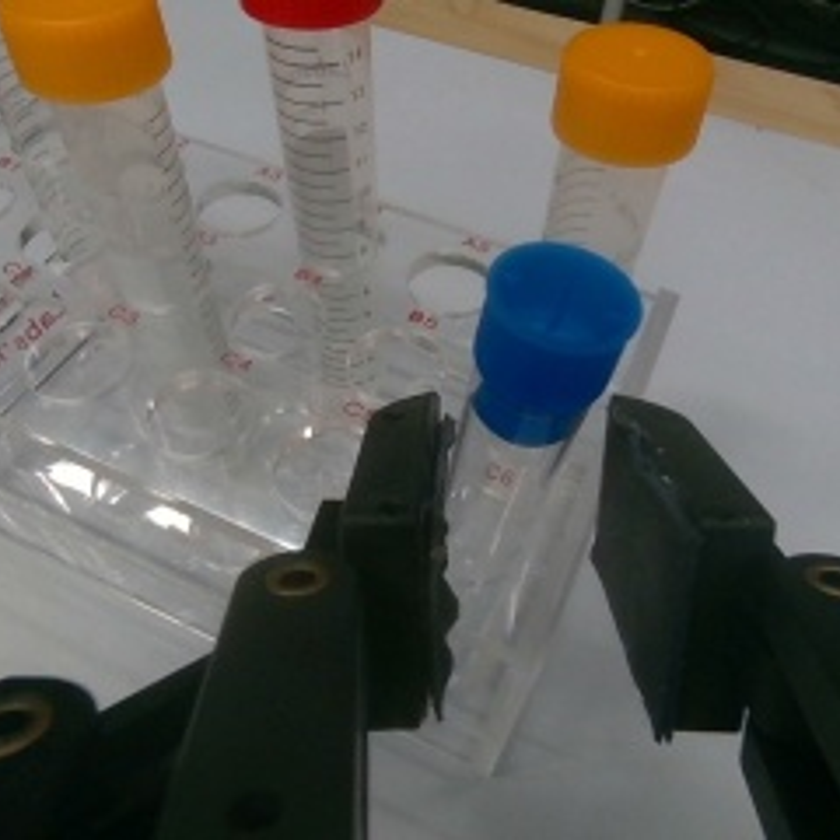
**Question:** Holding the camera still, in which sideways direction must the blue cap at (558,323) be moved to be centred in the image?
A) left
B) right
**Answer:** A

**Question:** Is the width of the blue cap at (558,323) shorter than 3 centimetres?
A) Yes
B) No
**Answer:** A

